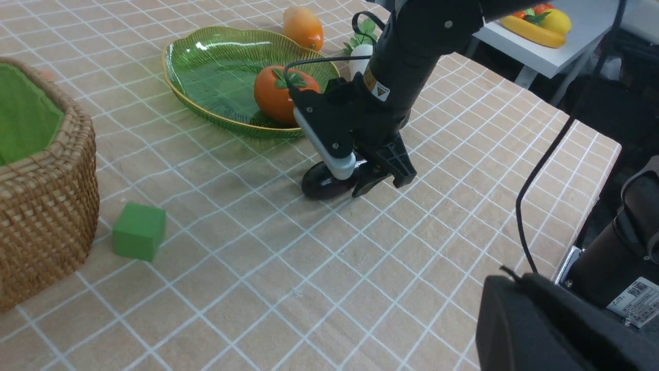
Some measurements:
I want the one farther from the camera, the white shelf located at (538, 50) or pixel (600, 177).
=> The white shelf located at (538, 50) is further.
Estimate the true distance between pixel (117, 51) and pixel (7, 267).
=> approx 41.3 centimetres
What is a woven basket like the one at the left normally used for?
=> Holding or carrying things
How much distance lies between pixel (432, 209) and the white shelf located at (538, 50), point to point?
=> Close to 73.3 centimetres.
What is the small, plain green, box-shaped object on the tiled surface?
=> A green block
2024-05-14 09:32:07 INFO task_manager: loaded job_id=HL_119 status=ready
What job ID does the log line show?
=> The job ID in the log line is HL_119.
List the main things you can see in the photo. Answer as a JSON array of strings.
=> ["robot arm with a black gripper", "dark object under the gripper", "green-lined oval basket", "red-orange round object", "orange object", "green block", "brown woven basket", "tiled surface", "white table", "black cable"]
